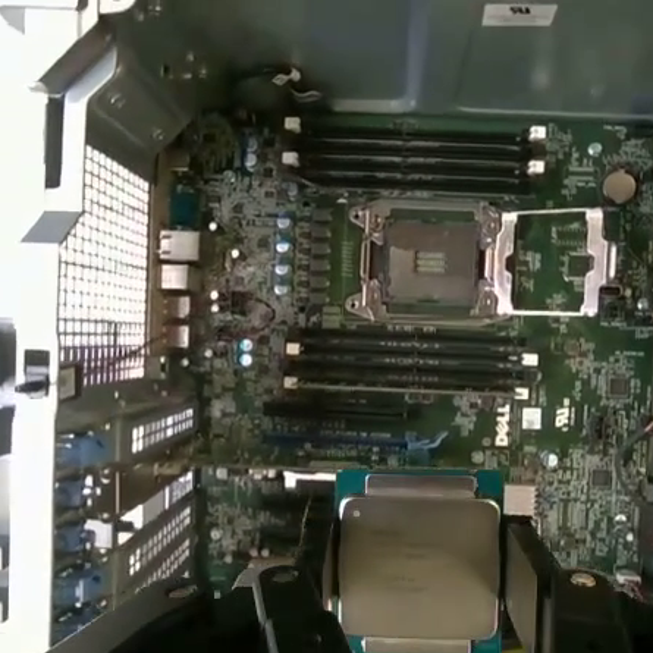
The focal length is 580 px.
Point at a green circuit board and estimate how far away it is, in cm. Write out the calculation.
Pixel: (367, 344)
Edges: (200, 333), (652, 348)
Size in pixels = √((652 - 200)² + (348 - 333)²) = 452 px
Real size ≈ 28.4 cm
Depth = focal length · real size / size in pixels = 580 · 28.4 / 452 = 36.4 cm
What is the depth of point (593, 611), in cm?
9.8
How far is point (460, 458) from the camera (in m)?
0.367
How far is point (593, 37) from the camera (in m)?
0.264
